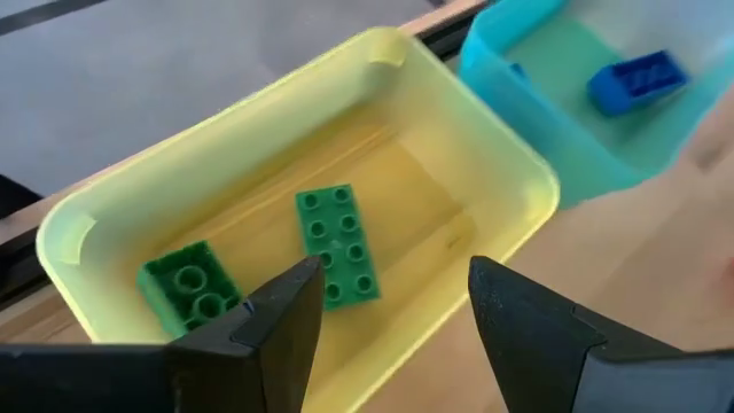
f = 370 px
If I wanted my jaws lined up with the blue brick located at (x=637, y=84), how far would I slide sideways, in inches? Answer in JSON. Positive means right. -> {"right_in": 7.1}
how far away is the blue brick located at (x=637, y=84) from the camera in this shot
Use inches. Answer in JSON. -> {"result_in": 10.4}
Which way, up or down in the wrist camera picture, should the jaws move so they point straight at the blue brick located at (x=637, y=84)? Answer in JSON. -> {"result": "up"}
